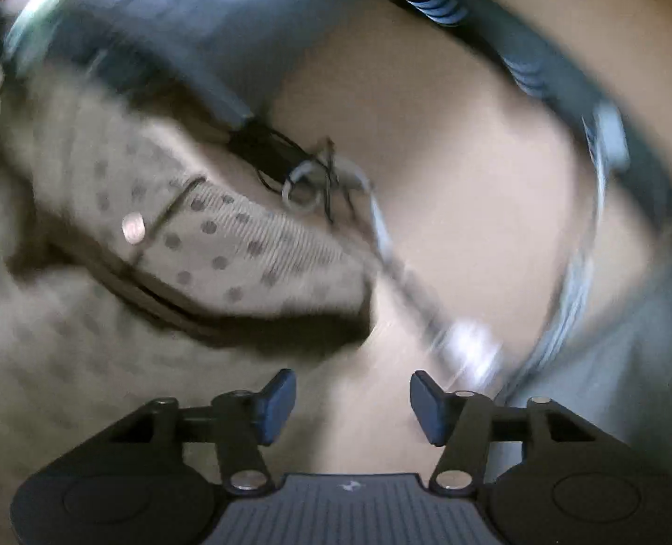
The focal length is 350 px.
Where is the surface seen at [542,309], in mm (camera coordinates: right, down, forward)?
(256, 43, 377)

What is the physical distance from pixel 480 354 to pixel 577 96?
0.331m

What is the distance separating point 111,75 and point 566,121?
1.728 feet

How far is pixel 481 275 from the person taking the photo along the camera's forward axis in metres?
0.409

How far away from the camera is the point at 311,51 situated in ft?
1.425

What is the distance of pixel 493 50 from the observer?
32.3 cm

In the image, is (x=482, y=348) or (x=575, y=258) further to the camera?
(x=482, y=348)

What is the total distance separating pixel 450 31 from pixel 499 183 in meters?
0.210

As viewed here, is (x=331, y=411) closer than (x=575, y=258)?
Yes

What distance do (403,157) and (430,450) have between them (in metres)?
0.341

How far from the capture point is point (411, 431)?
0.295m

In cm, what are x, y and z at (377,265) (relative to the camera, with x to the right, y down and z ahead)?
(5.3, -0.9, 44.1)

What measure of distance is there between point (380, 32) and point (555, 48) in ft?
0.744

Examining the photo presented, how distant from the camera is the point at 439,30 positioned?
352 millimetres

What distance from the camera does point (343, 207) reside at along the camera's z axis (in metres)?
0.456

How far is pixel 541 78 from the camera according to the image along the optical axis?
29.2 centimetres

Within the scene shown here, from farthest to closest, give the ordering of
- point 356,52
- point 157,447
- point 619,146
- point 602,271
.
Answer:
point 356,52 → point 602,271 → point 619,146 → point 157,447

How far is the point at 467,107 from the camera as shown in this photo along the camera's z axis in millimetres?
367

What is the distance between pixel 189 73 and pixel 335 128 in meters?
0.224

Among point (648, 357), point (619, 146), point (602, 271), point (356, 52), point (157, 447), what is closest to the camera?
point (157, 447)

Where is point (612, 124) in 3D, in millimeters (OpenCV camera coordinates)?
(299, -172, 265)

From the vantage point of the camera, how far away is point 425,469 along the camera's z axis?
0.270 meters

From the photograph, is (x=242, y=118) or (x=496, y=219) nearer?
(x=242, y=118)
